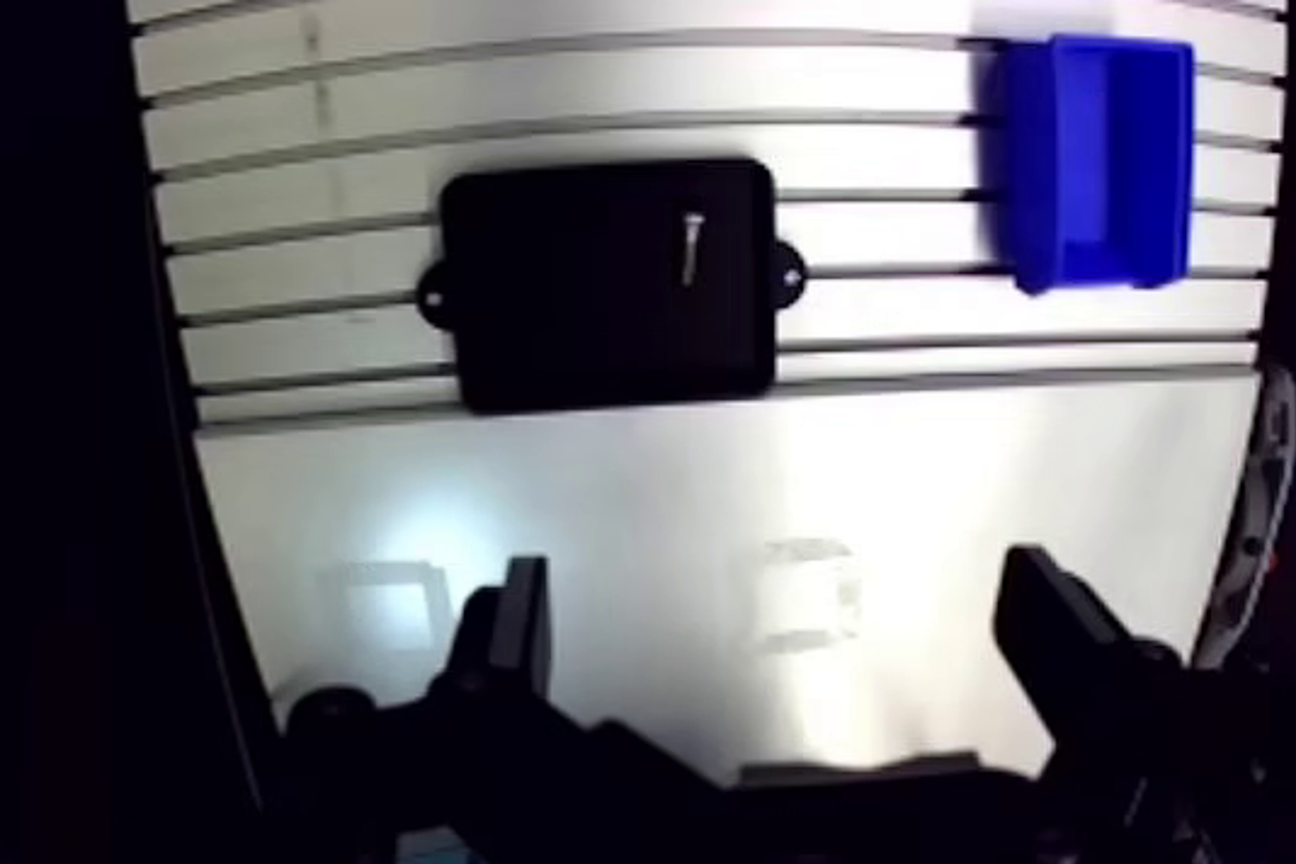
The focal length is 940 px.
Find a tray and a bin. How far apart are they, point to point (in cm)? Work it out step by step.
Tray: pixel (559, 328), depth: about 57.3 cm
Bin: pixel (1093, 149), depth: about 53.7 cm
Gap in the image plane: about 37.6 cm
Depth gap = 57.3 - 53.7 = 3.6 cm
Total distance = sqrt(gap in the image plane^2 + depth gap^2) = sqrt(37.6^2 + 3.6^2) = 37.8 cm
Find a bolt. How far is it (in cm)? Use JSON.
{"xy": [692, 239], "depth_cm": 55.1}
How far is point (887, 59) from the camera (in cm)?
51.6
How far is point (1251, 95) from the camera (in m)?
0.516
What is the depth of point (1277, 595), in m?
1.913
